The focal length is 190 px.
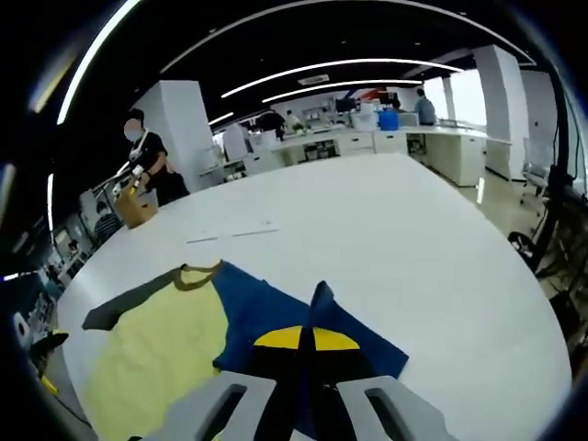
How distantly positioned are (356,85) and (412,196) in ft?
21.184

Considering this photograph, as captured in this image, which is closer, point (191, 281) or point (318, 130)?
point (191, 281)

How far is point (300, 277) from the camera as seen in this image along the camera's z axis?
0.286 meters

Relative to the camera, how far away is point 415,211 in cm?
35.6

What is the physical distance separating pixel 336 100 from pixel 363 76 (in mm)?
1284

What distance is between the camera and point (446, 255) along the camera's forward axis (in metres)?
0.238

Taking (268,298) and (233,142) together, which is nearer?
(268,298)

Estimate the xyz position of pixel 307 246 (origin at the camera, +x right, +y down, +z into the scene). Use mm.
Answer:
(7, 17, 347)

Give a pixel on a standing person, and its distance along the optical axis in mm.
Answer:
(147, 161), 1082 mm

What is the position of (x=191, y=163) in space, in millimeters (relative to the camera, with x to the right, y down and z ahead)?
(-1649, -1081, 2392)

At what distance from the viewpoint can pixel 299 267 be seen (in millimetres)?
304

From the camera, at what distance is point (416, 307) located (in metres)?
0.191

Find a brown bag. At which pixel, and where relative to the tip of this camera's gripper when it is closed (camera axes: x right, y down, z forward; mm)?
(138, 209), offset (-1064, -229, 777)

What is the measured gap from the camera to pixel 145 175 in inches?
44.03

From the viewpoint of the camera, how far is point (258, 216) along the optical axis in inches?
20.09

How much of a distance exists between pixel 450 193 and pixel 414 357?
16.92 inches

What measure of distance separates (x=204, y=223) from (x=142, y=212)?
795mm

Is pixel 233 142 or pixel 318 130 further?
pixel 318 130

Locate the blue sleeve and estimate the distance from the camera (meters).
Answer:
(276, 308), 0.237 meters

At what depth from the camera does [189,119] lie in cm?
228.9
